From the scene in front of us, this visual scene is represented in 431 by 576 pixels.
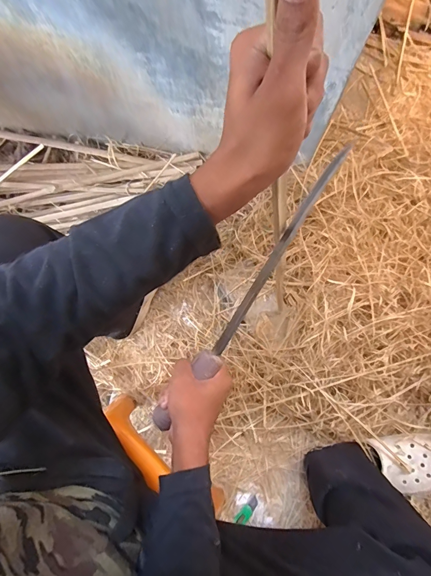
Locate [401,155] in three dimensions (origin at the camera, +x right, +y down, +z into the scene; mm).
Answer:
(496, -352, 909)

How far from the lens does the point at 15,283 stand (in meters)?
0.258

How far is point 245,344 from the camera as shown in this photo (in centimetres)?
75.7

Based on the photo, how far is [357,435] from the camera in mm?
686

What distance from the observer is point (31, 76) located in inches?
29.98

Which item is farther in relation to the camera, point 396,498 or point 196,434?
point 396,498

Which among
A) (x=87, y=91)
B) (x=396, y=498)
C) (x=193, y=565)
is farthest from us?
(x=87, y=91)

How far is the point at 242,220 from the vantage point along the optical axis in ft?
2.742

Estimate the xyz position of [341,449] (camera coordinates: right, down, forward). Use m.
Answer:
(0.236, 0.302, 0.640)

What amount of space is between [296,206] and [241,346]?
1.194 ft

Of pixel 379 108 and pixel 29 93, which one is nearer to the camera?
pixel 29 93

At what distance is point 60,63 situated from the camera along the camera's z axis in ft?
2.366

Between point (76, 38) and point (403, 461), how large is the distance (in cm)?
100.7

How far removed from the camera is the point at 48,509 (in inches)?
13.86

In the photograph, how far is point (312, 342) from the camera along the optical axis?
70.3cm

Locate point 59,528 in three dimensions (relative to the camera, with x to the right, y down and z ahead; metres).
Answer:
(-0.161, 0.248, 0.352)

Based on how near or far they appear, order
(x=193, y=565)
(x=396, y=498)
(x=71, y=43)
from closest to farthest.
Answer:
1. (x=193, y=565)
2. (x=396, y=498)
3. (x=71, y=43)

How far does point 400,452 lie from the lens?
65.0 centimetres

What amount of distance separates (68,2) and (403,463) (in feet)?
3.321

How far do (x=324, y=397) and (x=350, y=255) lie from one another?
319 millimetres

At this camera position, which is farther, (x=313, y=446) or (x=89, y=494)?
(x=313, y=446)

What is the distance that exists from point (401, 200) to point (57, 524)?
921mm

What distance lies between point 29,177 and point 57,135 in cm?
14.5
